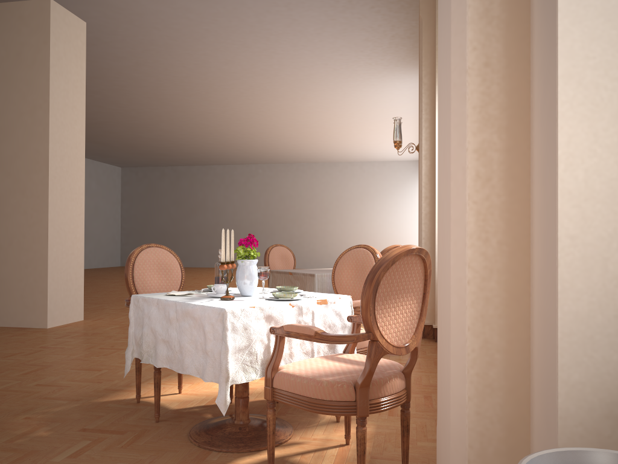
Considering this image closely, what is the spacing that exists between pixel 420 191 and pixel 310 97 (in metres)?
6.45

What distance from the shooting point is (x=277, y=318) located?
2.29m

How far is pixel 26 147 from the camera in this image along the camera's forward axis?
591 cm

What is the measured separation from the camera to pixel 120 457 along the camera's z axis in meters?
2.33

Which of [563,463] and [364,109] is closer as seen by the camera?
[563,463]

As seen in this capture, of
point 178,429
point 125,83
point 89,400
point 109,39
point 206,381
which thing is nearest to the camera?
point 206,381

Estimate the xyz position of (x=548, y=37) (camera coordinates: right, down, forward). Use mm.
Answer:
(407, -341, 907)

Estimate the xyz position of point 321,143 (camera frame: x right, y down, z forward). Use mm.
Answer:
(377, -2895, 16319)

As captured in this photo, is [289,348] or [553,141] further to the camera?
[289,348]

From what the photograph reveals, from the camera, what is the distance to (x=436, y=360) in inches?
170

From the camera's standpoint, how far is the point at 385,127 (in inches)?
554

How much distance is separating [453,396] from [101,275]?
51.1 feet

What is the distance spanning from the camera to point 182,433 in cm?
263

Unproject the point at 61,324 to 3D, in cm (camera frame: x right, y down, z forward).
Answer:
(-281, 98, 607)

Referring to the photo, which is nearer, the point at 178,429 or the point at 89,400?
the point at 178,429

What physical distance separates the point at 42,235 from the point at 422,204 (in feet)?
13.4

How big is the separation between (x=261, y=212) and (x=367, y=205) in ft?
13.5

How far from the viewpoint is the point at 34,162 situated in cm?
589

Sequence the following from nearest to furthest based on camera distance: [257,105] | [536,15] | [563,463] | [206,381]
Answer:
1. [563,463]
2. [536,15]
3. [206,381]
4. [257,105]

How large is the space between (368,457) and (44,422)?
169cm

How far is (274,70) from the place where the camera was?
9.47m

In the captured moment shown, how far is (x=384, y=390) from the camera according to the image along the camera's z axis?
2000 millimetres

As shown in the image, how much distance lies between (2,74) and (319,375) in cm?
575
